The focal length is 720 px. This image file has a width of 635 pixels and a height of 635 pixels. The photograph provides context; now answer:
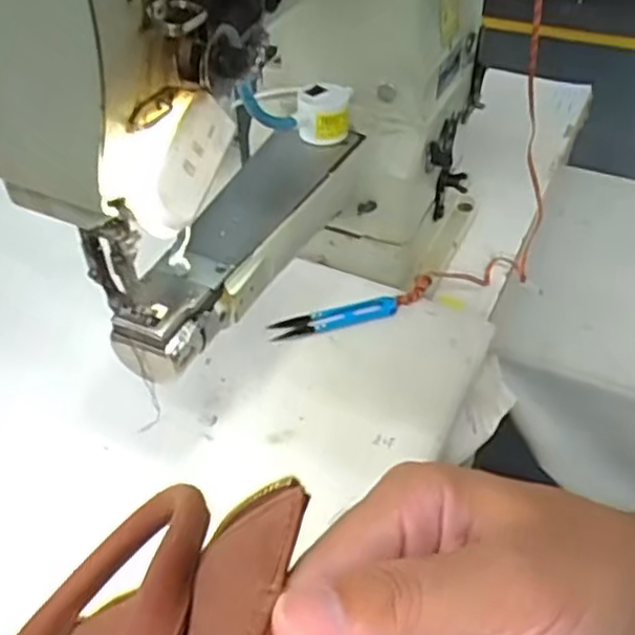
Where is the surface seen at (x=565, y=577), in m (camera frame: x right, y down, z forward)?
(0.065, 0.068, 0.187)

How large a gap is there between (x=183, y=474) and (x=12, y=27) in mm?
311

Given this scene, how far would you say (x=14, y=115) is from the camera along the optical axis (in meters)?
0.286

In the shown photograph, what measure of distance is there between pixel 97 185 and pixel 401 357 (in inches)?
12.30

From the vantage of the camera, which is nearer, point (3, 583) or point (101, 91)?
point (101, 91)

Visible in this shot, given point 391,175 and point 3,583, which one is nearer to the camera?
point 3,583

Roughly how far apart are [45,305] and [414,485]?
0.397 metres

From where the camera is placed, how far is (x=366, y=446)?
49.9cm

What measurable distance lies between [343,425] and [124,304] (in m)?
0.193

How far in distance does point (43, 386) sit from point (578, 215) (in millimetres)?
823

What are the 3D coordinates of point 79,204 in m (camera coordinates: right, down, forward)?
(-0.101, -0.048, 0.309)

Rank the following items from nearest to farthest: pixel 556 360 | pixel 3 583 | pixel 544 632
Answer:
pixel 544 632 → pixel 3 583 → pixel 556 360

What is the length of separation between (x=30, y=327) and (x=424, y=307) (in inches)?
11.84

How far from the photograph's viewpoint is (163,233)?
0.279m

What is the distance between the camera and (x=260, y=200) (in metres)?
0.466

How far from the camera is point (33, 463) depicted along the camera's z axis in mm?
498

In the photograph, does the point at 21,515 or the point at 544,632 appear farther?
the point at 21,515

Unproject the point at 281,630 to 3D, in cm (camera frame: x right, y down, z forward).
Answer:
(-0.9, 7.5, 17.4)

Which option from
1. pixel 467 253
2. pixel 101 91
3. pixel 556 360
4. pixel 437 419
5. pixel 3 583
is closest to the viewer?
pixel 101 91

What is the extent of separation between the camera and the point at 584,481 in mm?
908

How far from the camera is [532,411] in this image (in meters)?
0.894

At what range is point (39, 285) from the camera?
544 mm

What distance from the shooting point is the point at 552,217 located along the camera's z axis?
108.1cm
